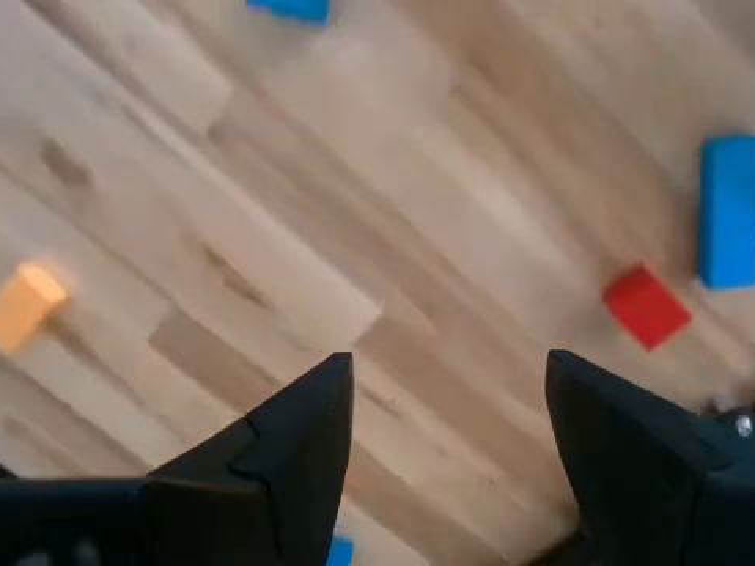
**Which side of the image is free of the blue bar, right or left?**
Left

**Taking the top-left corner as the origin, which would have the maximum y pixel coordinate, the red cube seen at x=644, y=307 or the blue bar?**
The red cube

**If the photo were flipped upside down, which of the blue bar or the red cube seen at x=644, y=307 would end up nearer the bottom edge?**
The blue bar

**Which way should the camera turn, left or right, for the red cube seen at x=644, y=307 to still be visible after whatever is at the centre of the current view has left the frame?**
Right

